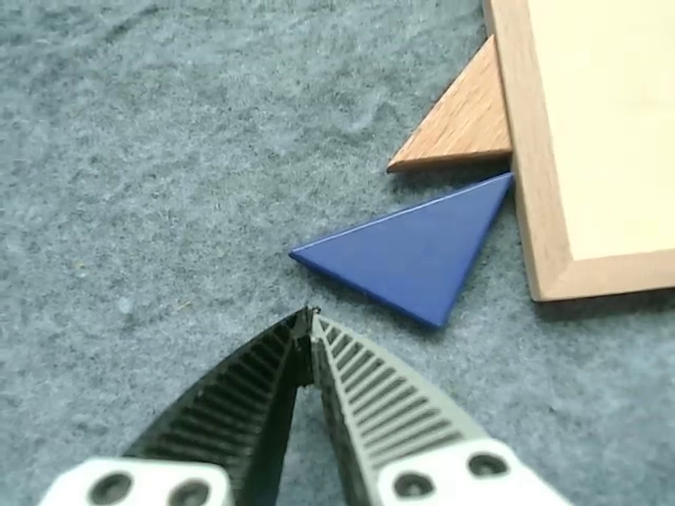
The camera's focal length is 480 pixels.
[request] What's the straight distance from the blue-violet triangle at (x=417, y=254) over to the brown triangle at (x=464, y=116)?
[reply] 4.1 cm.
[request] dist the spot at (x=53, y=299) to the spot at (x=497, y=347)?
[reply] 13.4 cm.
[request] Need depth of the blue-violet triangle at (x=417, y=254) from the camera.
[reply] 13.0 cm.
